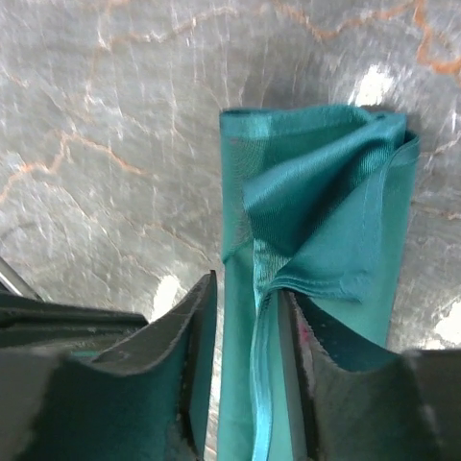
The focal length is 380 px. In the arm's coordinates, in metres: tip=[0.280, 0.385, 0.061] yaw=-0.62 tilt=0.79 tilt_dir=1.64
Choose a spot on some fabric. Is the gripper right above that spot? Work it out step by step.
Fabric: at (318, 178)
Where the gripper would land: (275, 265)
Gap right in the picture ≈ 0.017 m
Gap up in the picture ≈ 0.040 m
Picture right, in the arm's axes = (cos(yaw), sin(yaw)) = (cos(-0.62), sin(-0.62)) = (0.814, -0.581)
Picture up, in the arm's axes = (-sin(yaw), cos(yaw)) = (0.581, 0.814)
Move = gap right × picture right + gap up × picture up = 0.017 × (0.814, -0.581) + 0.040 × (0.581, 0.814) = (0.037, 0.023) m
Goal = tip + move = (0.280, 0.385) + (0.037, 0.023) = (0.317, 0.408) m
Distance to move = √(0.037² + 0.023²) = 0.044 m
Lined up (within 0.02 m)? 0.044 ≥ 0.02, so no
